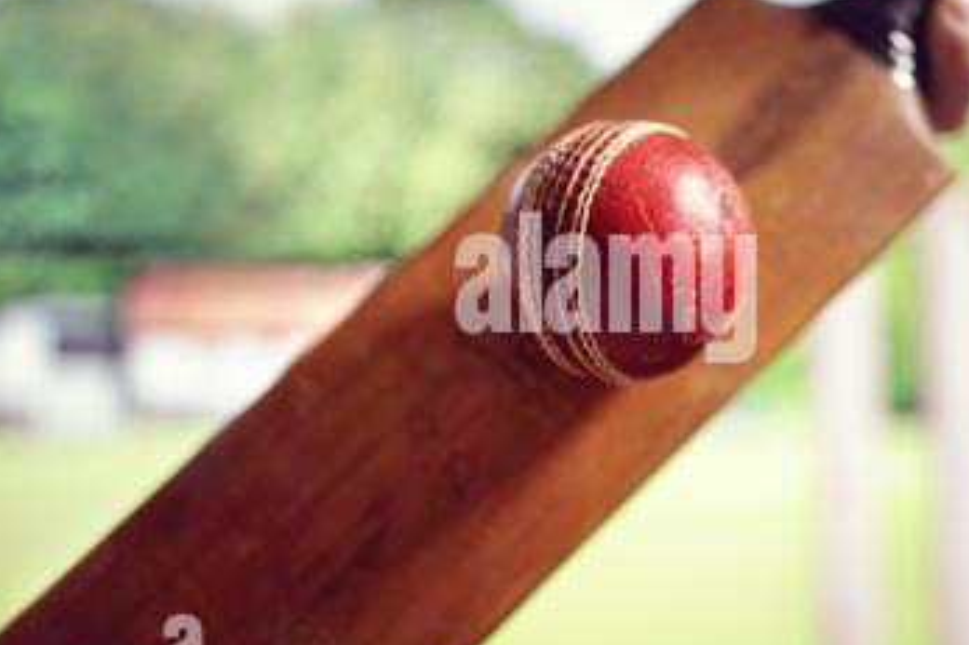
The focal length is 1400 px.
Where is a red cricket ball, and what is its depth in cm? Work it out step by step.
Location: (626, 249)
Edges: (610, 381), (640, 124)
Span in the image = sqrt((640 - 610)^2 + (381 - 124)^2) = 259 px
Actual span: about 7.2 cm
Distance from the camera = focal length * actual span / span in the image = 1400 * 7.2 / 259 = 38.9 cm
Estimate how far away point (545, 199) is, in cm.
39.7
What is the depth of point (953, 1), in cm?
44.3
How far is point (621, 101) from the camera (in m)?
0.454
